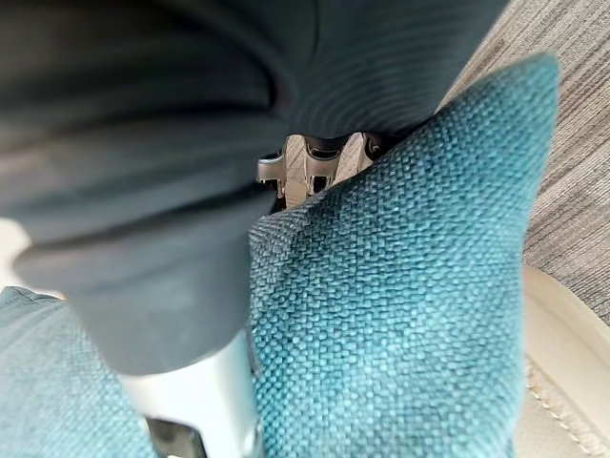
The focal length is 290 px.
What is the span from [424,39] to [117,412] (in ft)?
0.46

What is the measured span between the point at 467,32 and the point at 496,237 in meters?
0.05

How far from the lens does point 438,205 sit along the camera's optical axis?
7.8cm

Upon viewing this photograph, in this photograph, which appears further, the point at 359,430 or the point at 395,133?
the point at 395,133

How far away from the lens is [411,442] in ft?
0.21

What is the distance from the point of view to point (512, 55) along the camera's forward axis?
1.517 ft

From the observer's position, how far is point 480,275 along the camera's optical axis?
0.243ft

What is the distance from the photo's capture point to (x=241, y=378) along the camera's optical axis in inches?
2.69

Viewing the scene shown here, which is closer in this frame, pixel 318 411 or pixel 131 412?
pixel 318 411

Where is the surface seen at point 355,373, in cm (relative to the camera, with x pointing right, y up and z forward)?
(1.5, -3.3, 7.2)

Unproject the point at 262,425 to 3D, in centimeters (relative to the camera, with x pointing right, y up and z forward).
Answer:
(-0.9, -4.7, 7.4)

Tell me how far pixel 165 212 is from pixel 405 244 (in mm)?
59

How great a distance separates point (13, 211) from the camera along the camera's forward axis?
43 mm

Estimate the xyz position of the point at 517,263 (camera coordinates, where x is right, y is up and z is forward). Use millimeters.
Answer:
(60, -6, 78)

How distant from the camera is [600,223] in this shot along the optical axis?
0.39 meters

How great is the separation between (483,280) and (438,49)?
0.184 feet

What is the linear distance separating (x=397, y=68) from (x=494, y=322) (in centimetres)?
6.5

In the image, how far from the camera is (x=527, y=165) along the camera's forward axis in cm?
8.2

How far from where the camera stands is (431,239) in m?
0.08

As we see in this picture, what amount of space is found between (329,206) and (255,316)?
0.126 feet
